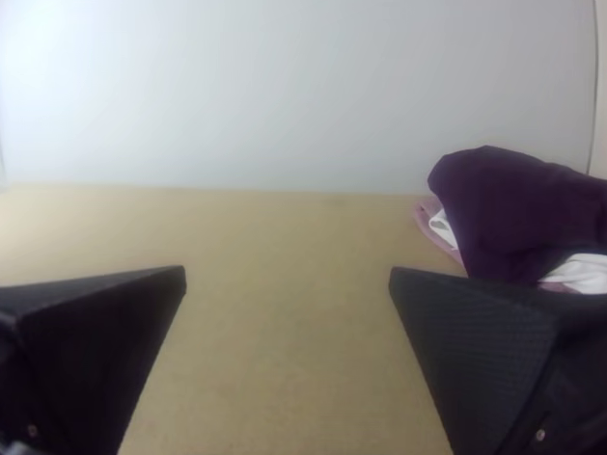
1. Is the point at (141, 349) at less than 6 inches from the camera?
yep
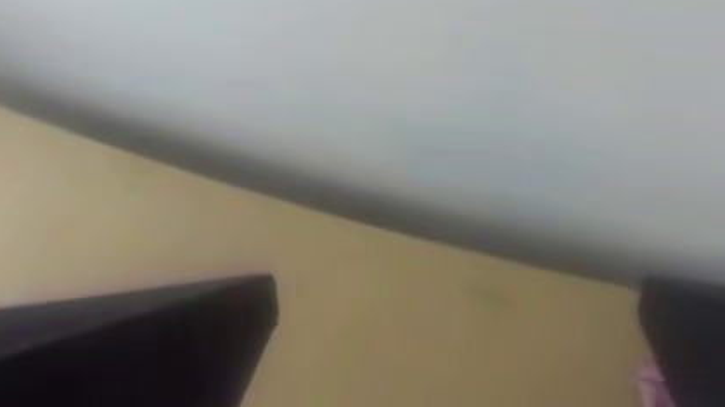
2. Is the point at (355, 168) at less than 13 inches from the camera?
nope
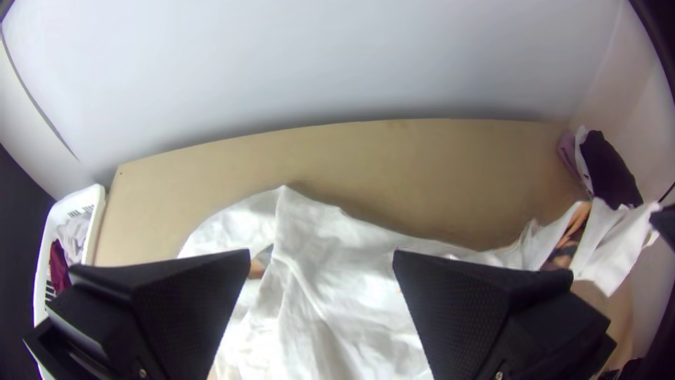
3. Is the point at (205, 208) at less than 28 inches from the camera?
yep
